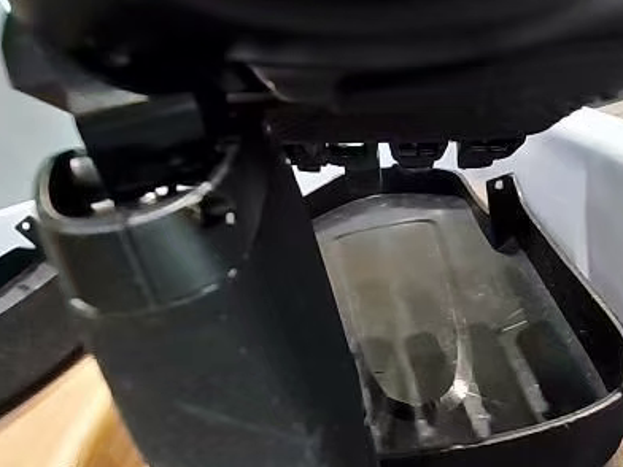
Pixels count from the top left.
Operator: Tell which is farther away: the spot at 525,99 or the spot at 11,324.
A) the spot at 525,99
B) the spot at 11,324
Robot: B
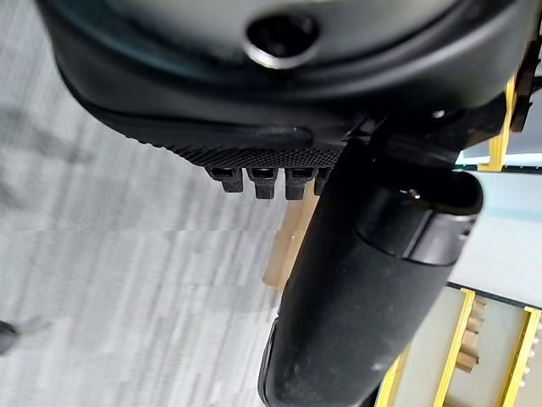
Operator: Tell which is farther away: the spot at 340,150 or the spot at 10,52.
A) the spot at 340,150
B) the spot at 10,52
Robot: B
